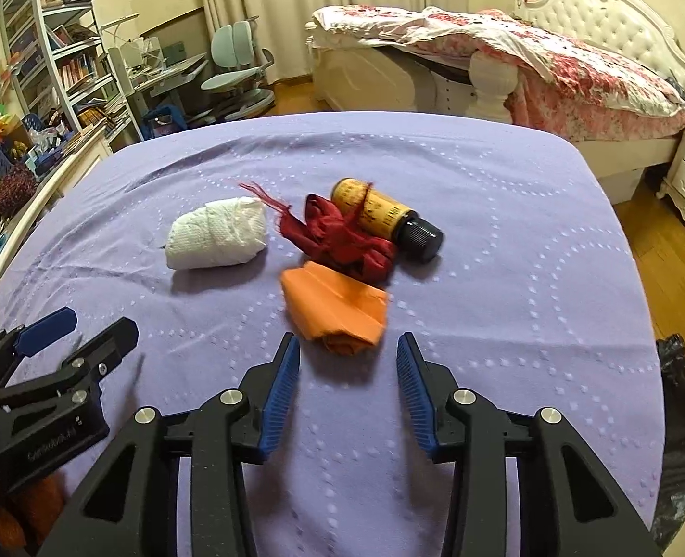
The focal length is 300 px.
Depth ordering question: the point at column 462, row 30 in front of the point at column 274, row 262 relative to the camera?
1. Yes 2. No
2

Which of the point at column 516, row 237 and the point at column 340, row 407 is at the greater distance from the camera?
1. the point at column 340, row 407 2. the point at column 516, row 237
2

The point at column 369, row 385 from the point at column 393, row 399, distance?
12 millimetres

